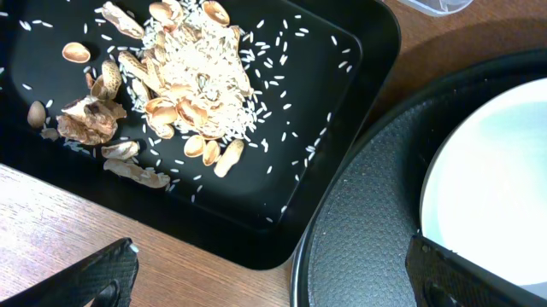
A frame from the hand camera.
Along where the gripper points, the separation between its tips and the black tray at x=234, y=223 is 105 mm.
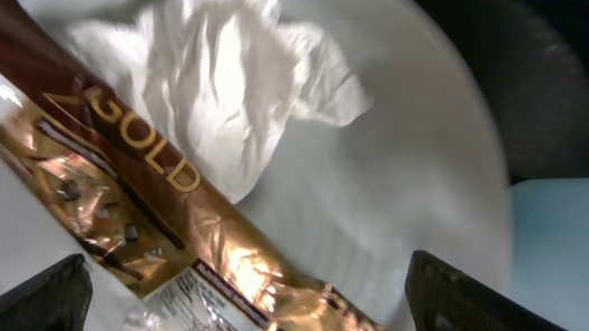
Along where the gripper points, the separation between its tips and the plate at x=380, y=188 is 49 mm.
